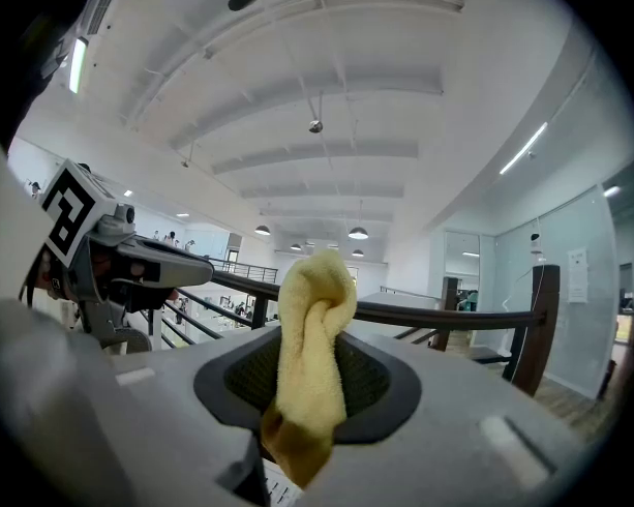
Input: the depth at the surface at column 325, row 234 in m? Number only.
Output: 6.84
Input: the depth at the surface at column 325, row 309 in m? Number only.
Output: 0.10
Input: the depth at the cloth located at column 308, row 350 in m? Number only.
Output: 0.08
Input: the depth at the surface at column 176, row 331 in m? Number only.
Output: 0.93
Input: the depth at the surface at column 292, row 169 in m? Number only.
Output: 3.69
